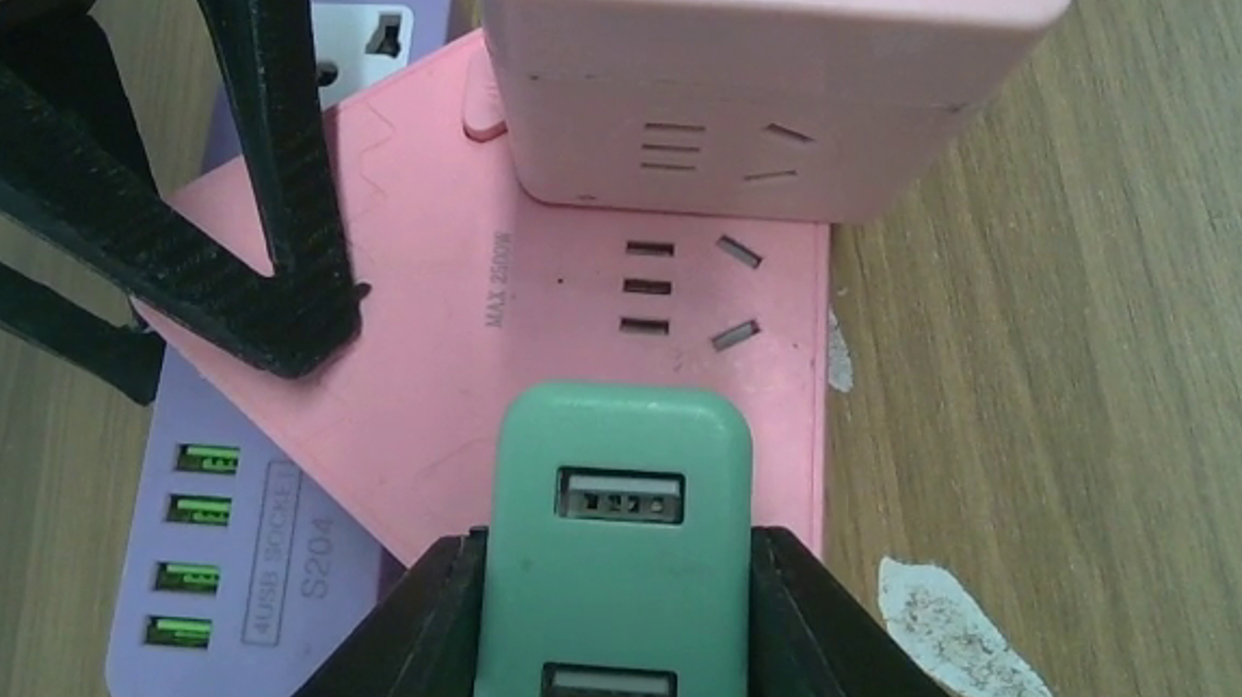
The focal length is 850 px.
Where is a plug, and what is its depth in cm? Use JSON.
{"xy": [609, 680], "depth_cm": 8.0}
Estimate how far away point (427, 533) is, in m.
0.128
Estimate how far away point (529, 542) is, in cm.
8.4
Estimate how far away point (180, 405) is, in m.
0.168
